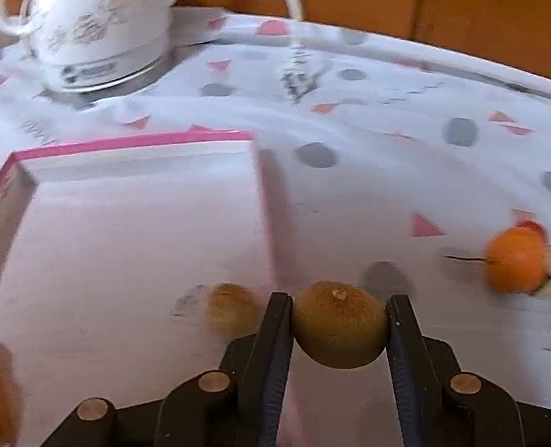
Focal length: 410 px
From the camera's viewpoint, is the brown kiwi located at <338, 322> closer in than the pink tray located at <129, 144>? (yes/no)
yes

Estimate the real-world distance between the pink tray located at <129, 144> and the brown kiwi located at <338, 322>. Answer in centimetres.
about 21.3 centimetres

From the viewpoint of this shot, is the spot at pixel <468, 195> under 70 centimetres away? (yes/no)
yes

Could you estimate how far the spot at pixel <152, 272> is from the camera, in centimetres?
about 22.1 centimetres

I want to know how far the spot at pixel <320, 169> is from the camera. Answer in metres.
about 0.286 metres

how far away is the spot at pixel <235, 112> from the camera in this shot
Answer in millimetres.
about 320 millimetres

